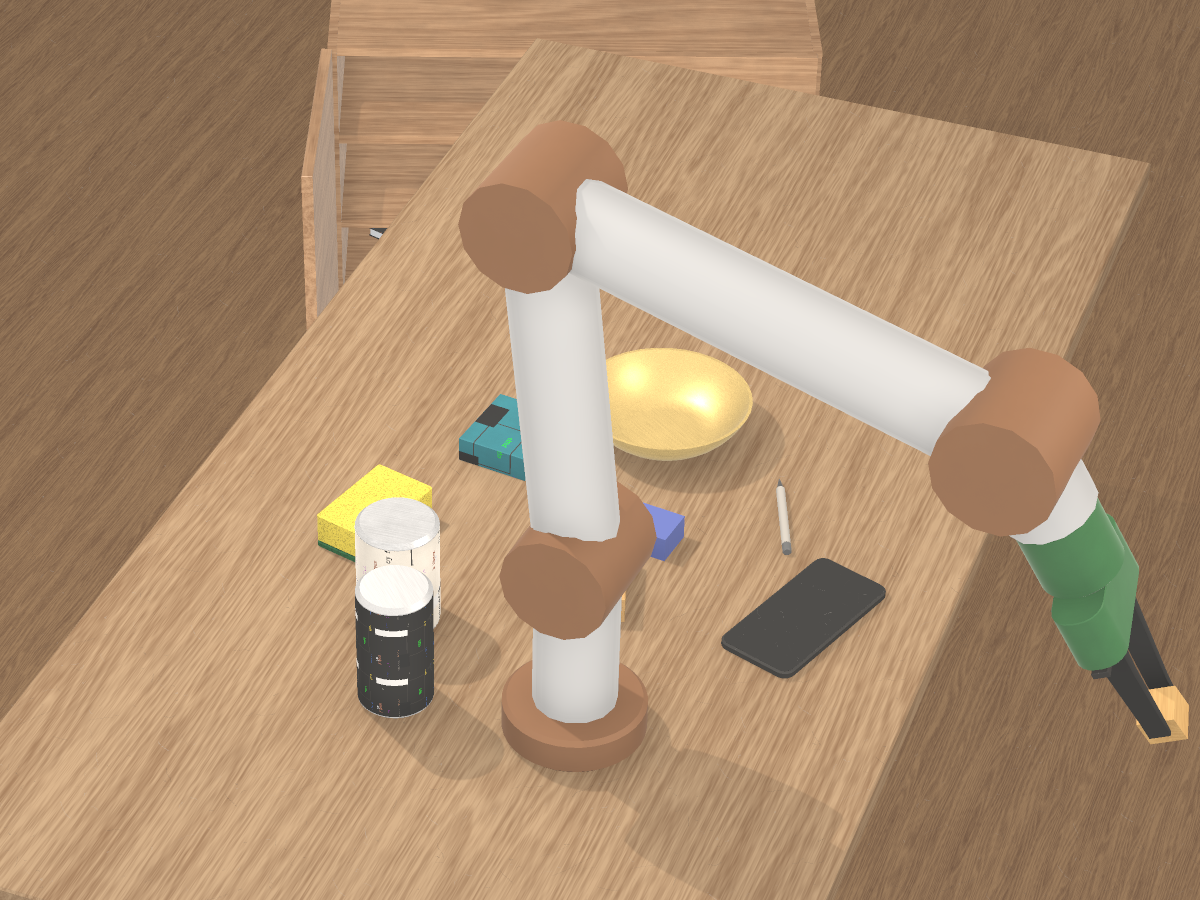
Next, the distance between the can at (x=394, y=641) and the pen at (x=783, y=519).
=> about 1.5 feet
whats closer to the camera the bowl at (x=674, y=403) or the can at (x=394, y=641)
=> the can
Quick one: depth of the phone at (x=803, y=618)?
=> about 9.5 feet
